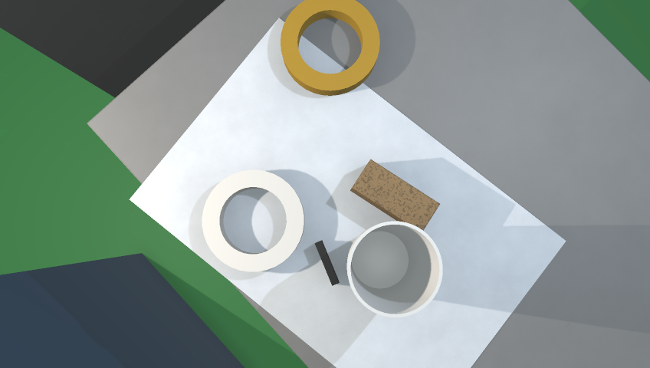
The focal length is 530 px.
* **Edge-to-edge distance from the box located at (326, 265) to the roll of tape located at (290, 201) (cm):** 1.7
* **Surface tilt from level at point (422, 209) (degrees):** 0
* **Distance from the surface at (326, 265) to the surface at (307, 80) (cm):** 21.4
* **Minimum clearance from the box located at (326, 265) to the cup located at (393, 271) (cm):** 1.6
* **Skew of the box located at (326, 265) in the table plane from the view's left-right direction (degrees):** 67
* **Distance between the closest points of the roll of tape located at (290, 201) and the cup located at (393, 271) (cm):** 5.7
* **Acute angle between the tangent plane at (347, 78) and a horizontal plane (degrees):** 0
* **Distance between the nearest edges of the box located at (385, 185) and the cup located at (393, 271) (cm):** 1.0
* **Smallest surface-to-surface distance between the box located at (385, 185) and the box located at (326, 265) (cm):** 6.7
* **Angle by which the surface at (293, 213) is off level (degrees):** 0
